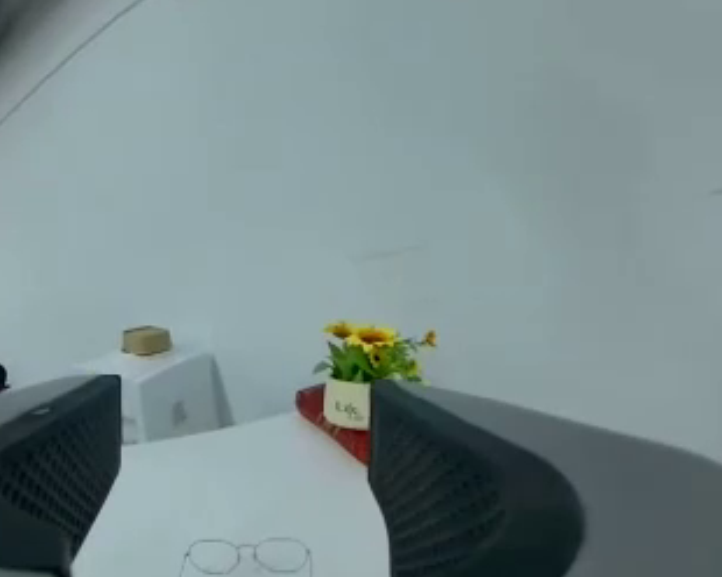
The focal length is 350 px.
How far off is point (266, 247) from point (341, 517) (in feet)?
2.148

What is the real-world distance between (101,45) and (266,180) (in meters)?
1.104

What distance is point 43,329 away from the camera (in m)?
1.298

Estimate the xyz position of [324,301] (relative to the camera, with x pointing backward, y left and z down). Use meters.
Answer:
(-0.884, 0.087, 0.033)

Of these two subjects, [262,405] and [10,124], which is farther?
[10,124]

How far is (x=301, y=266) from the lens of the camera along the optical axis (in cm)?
88.8

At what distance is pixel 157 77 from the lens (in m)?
0.923

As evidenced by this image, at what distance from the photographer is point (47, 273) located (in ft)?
4.054

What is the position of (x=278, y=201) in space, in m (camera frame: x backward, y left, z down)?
(-0.879, 0.209, -0.225)

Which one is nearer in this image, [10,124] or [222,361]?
[222,361]

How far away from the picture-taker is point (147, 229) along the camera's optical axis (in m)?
1.012

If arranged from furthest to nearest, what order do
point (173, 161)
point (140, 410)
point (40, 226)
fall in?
point (40, 226) > point (173, 161) > point (140, 410)

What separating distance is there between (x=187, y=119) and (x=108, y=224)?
0.538 m

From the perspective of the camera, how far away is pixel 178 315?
1.019m

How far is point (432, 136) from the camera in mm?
763

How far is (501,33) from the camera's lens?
0.683 metres

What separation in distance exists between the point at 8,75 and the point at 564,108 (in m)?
2.899
